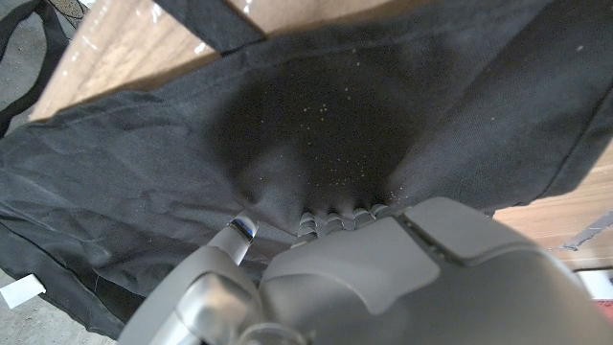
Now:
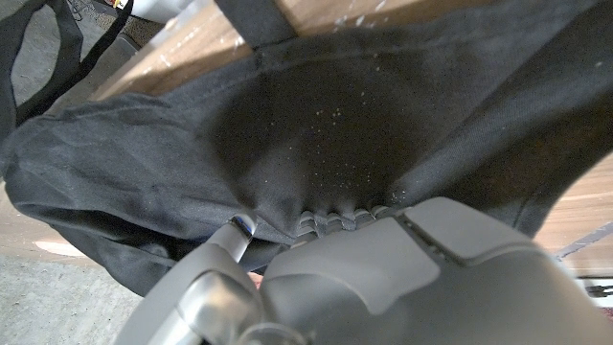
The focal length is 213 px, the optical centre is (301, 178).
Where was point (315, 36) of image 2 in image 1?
moved
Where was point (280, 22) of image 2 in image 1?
moved
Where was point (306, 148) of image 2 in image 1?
moved
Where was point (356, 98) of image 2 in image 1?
moved
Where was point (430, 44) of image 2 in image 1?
moved
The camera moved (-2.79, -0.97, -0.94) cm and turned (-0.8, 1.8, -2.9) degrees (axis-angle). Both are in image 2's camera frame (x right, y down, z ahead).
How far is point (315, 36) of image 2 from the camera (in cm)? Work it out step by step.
Same point in image 1: it moved, so can't triangulate
Estimated depth ≈ 7.1 cm
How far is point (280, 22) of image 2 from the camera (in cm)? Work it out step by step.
Same point in image 1: it moved, so can't triangulate
Estimated depth ≈ 7.2 cm
